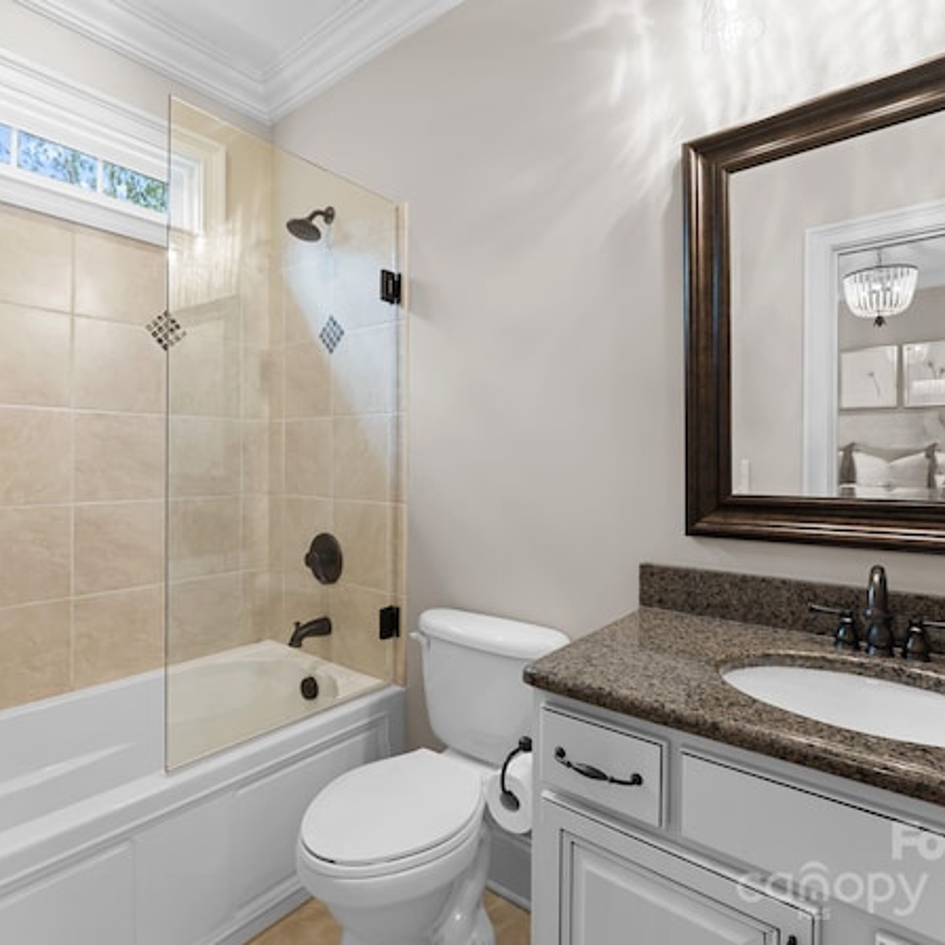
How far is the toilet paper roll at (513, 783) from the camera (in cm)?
138.8
